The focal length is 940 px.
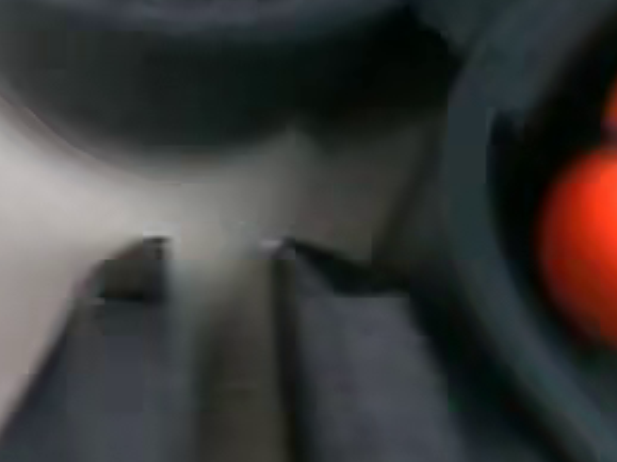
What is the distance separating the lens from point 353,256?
10.9 centimetres

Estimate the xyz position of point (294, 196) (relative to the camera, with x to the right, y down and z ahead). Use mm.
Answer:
(-2, -4, 109)

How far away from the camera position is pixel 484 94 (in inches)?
3.48

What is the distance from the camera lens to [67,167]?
0.101 meters

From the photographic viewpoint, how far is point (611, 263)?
8.5 centimetres

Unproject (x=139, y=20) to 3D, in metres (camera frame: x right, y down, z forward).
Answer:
(-0.015, -0.019, 0.083)

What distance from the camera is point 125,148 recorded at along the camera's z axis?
0.333ft

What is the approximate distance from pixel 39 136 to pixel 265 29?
30 mm

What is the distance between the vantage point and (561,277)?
87 millimetres

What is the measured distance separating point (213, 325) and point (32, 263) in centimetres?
2.1

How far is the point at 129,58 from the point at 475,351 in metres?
0.040

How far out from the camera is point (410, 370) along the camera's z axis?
0.246 feet

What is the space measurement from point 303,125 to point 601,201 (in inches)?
1.34

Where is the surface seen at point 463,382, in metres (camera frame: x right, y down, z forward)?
(0.012, 0.012, 0.077)

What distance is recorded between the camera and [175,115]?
9.6 cm

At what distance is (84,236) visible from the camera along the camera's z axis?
9.8cm
